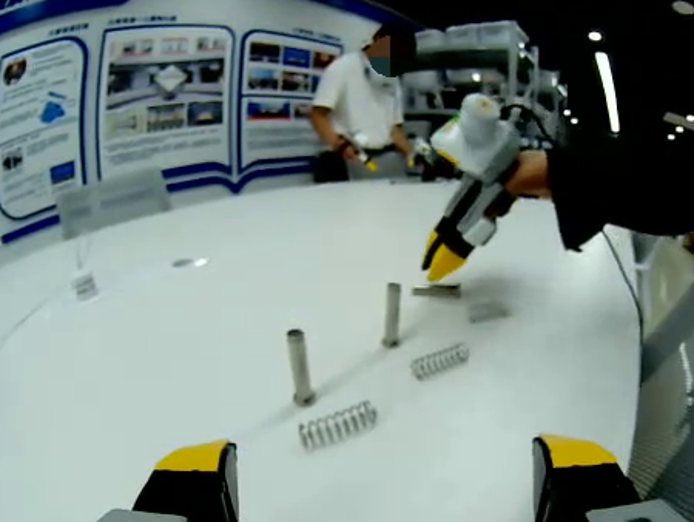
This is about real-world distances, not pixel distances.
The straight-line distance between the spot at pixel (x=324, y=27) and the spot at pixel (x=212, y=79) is 113 centimetres.
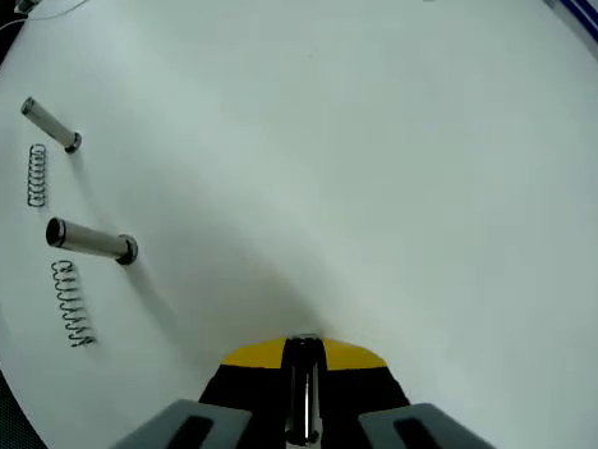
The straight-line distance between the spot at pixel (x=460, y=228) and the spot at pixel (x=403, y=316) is 6 centimetres.
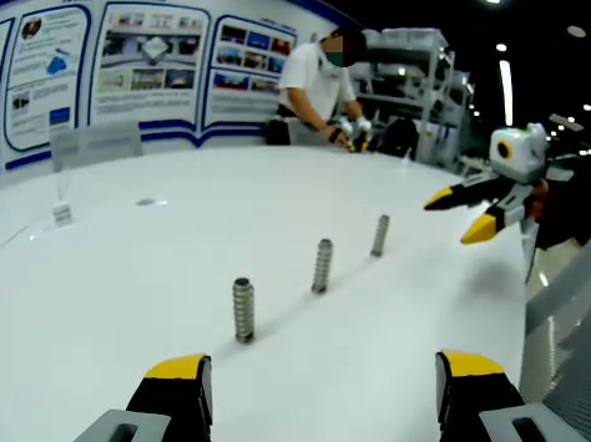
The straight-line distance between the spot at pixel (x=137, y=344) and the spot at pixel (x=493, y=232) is 37 centimetres.
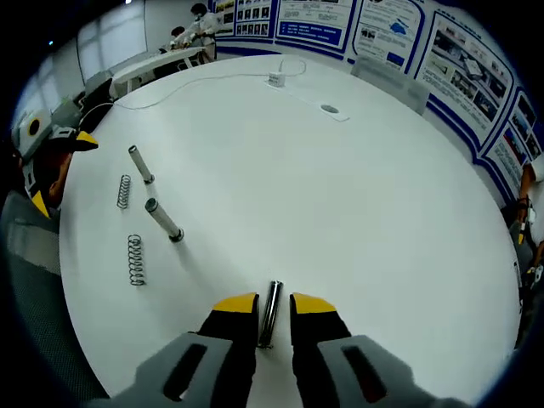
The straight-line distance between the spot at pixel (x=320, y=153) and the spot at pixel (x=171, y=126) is 27 centimetres.
